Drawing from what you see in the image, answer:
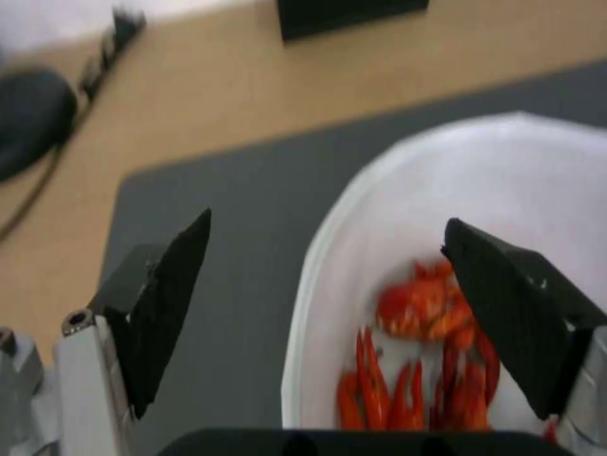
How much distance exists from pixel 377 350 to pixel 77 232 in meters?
0.304

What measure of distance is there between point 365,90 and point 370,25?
0.355 feet

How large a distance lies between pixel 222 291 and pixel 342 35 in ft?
1.020

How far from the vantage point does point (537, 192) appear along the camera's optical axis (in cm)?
18.3

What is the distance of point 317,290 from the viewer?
153 millimetres

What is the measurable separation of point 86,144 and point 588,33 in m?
0.617

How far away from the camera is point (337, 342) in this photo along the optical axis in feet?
0.625

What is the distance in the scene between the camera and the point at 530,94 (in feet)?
1.081

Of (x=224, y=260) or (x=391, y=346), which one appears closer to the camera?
(x=391, y=346)

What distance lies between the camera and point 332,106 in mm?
354

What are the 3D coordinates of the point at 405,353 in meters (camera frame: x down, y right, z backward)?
(0.063, 0.069, -0.207)

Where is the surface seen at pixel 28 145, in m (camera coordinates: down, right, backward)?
(-0.072, -0.316, -0.349)

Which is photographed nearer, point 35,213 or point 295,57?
point 35,213

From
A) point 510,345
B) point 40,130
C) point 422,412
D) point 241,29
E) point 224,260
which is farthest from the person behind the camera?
point 241,29

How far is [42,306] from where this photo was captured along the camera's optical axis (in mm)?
274

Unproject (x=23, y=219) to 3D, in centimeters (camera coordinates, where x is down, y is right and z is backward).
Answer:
(-0.7, -30.0, -32.5)

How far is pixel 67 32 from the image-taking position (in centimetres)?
48.1

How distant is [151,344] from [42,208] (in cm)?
34.1

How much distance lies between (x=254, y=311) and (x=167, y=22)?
0.425 meters

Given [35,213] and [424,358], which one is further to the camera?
[35,213]

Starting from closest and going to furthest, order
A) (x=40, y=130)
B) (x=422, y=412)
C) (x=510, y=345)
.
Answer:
(x=510, y=345), (x=422, y=412), (x=40, y=130)

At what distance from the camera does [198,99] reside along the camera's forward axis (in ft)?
1.280

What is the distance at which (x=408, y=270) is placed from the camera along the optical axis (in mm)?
217
